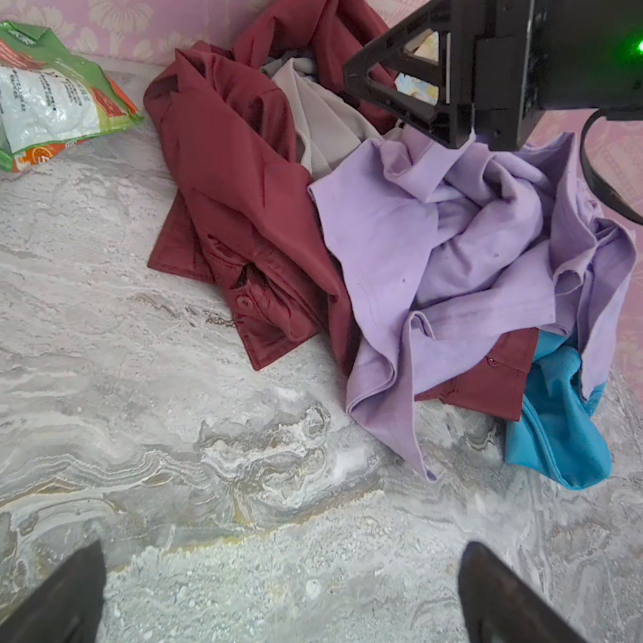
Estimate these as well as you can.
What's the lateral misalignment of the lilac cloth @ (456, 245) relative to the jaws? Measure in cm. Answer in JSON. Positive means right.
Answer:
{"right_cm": 13.2}
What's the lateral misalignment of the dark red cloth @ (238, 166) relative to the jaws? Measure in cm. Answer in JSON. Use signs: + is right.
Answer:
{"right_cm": -2.2}
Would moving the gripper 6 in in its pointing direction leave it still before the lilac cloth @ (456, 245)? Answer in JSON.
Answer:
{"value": true}
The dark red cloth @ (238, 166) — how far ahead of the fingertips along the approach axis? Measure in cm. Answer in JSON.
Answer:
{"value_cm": 20.0}
